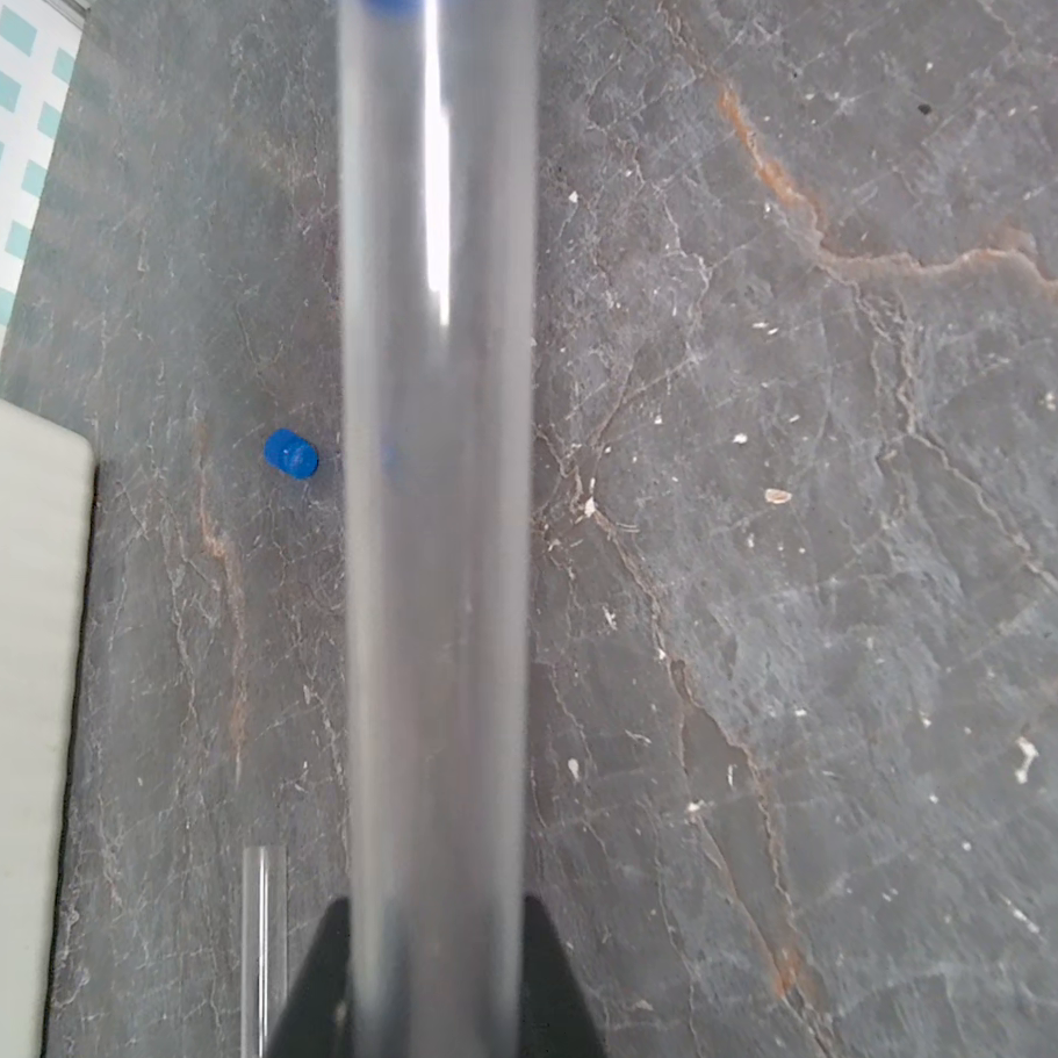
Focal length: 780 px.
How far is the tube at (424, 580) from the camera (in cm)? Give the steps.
Real span ≈ 1.3 cm
Opposite edges: (349, 581), (527, 579)
Apparent span = √((527 - 349)² + (581 - 579)²) = 178 px
Distance from the camera = focal length · real span / apparent span = 780 · 1.3 / 178 = 5.7 cm
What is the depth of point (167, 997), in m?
0.292
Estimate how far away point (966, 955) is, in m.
0.157
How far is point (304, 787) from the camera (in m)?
0.280
